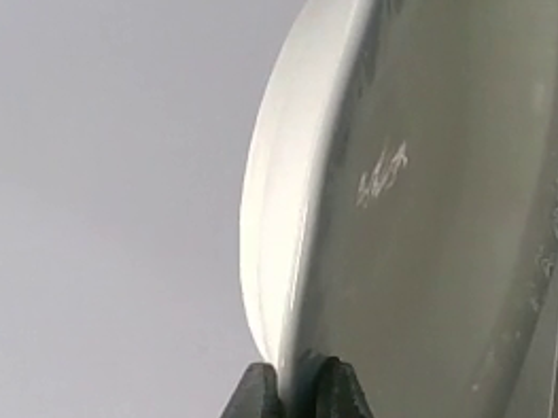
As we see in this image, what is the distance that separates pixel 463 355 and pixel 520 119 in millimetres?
69

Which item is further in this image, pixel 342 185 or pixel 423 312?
pixel 423 312

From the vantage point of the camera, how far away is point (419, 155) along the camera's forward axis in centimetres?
21.2

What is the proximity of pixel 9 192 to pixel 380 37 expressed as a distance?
41.0 centimetres

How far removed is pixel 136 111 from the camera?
0.49m

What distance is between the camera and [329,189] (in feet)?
0.42

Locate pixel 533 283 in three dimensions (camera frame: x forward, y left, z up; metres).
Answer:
(0.254, -0.079, -0.023)

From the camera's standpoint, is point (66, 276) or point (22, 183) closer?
point (22, 183)

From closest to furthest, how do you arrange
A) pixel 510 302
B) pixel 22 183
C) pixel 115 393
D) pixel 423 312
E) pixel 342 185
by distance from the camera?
pixel 342 185, pixel 423 312, pixel 510 302, pixel 22 183, pixel 115 393

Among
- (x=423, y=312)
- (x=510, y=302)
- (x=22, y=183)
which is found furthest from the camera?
(x=22, y=183)

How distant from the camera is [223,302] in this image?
59.6 centimetres

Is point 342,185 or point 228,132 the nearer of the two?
point 342,185

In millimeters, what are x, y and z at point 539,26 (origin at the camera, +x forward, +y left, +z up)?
(216, -68, 47)

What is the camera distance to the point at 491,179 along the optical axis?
232mm

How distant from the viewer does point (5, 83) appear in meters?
0.46

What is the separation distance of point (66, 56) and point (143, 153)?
3.00 inches

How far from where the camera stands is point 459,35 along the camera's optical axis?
0.20m

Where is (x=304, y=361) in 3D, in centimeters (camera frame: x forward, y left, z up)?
(13.2, -0.4, -2.5)

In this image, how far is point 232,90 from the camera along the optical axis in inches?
19.59

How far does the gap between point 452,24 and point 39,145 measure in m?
0.34

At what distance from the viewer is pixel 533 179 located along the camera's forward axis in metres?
0.24

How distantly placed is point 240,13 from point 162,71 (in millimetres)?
55

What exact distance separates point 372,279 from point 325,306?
7.3 centimetres
